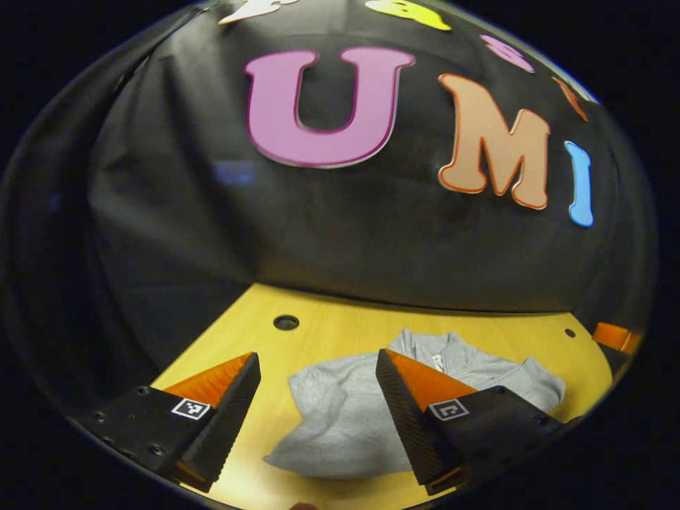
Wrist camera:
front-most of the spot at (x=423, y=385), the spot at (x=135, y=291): the spot at (x=423, y=385)
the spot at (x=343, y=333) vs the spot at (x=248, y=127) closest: the spot at (x=248, y=127)
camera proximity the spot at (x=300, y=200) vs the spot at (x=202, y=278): the spot at (x=300, y=200)
